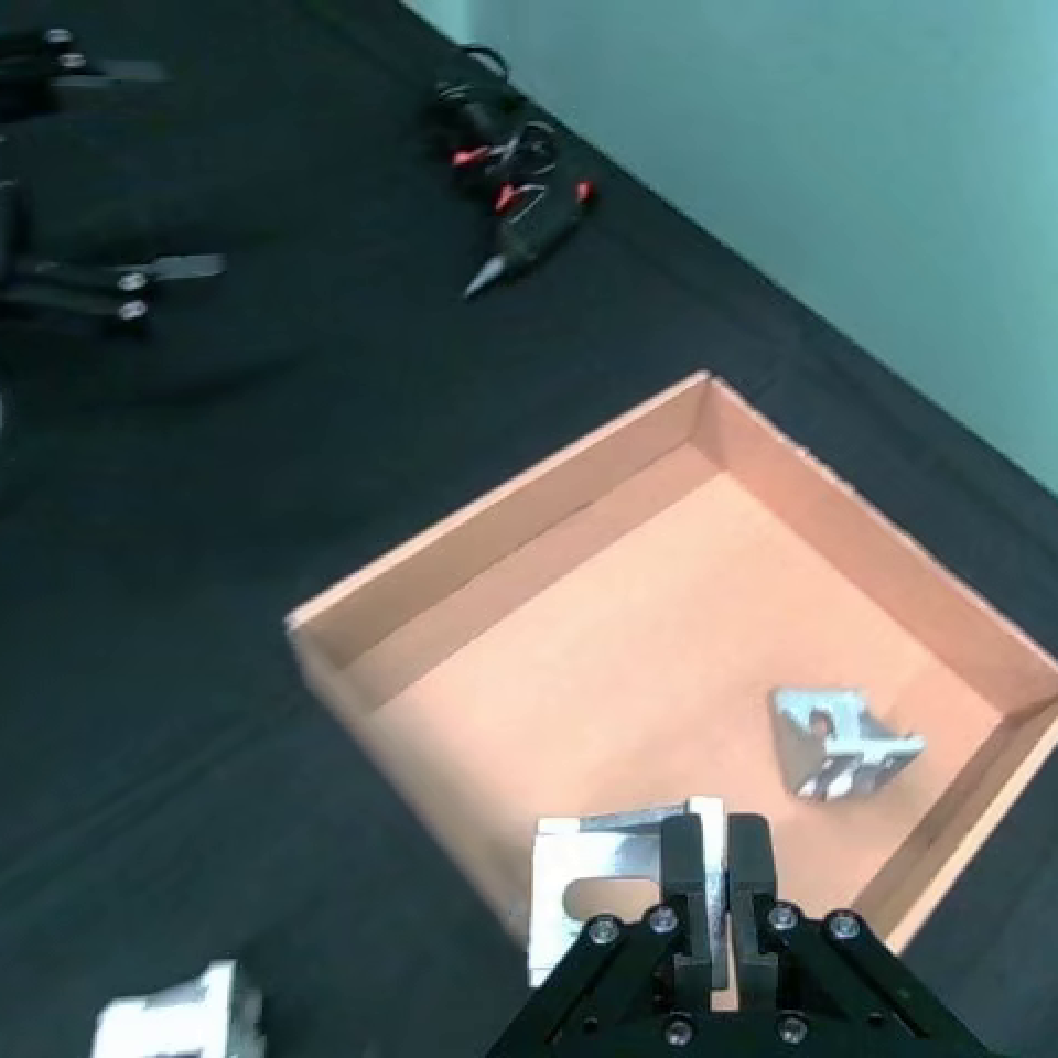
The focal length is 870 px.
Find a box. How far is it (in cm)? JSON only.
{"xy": [574, 649], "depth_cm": 33.1}
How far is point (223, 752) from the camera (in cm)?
28.6
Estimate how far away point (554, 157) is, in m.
0.452
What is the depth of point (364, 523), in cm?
35.0
